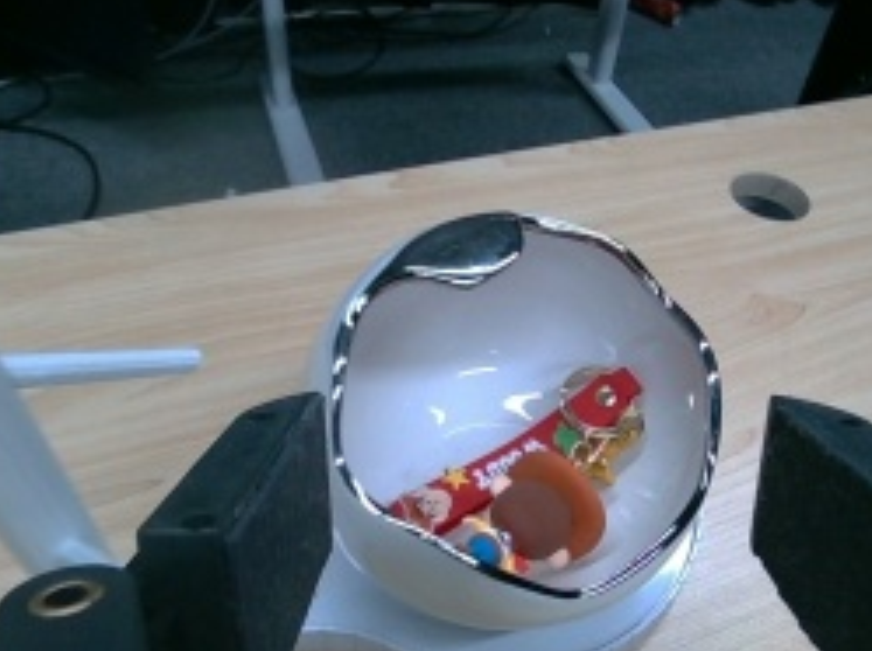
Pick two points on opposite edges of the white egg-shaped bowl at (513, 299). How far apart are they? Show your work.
Actual size ≈ 12.1 cm
Edges: (491, 216), (552, 621)
Size in pixels = √((552 − 491)² + (621 − 216)²) = 410 px
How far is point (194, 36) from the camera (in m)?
1.77
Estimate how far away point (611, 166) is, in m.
0.47
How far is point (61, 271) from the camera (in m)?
0.37
